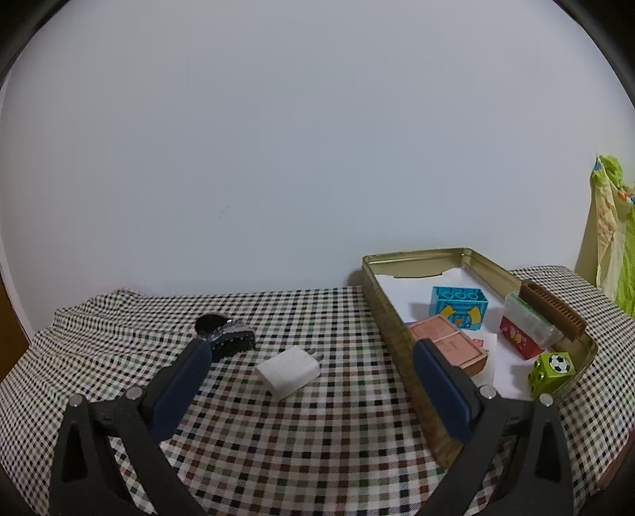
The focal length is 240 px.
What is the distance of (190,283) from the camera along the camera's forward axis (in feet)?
1.262

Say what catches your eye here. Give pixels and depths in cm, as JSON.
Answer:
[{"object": "white plug adapter", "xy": [289, 372], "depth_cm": 19.2}, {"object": "black hair clip", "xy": [226, 337], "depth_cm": 23.1}, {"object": "gold tin", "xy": [401, 353], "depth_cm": 19.8}, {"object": "checkered cloth", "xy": [318, 429], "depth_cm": 15.8}]

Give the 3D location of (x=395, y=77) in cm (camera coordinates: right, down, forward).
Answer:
(12.0, -27.7, 25.6)

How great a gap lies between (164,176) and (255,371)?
0.329 m

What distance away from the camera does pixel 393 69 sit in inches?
9.83

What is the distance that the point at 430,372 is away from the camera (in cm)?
8.4

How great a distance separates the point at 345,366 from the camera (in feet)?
0.722

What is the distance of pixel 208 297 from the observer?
367mm

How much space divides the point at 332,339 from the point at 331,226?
0.553 ft

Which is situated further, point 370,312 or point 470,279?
point 470,279

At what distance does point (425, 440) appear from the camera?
13.3 cm

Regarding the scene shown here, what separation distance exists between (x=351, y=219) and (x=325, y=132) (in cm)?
13.2

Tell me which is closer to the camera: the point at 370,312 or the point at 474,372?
the point at 474,372

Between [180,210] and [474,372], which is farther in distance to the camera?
[180,210]

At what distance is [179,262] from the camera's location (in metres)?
0.373

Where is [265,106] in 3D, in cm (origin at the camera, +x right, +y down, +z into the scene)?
(-6.6, -23.1, 28.5)

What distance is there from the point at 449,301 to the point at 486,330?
0.242 ft

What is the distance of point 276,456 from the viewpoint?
136mm
